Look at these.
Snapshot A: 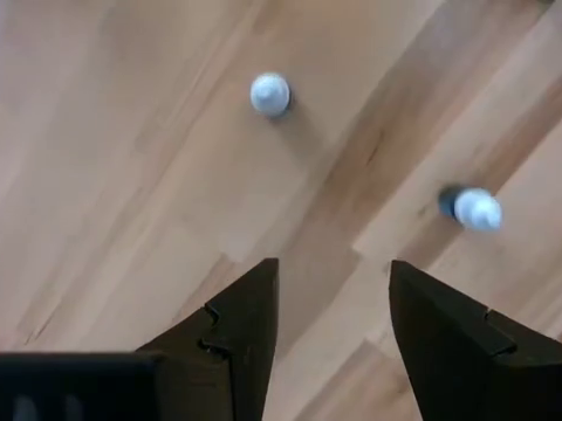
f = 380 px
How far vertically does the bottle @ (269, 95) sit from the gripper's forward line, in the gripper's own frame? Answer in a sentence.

Go 1.9 inches up.

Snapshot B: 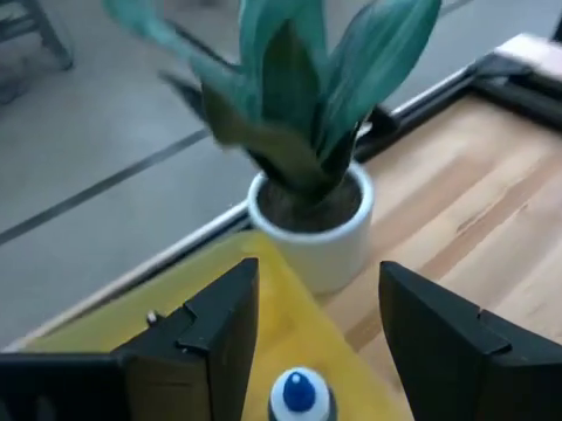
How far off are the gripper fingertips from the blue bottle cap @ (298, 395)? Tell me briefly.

approx 3.3 inches

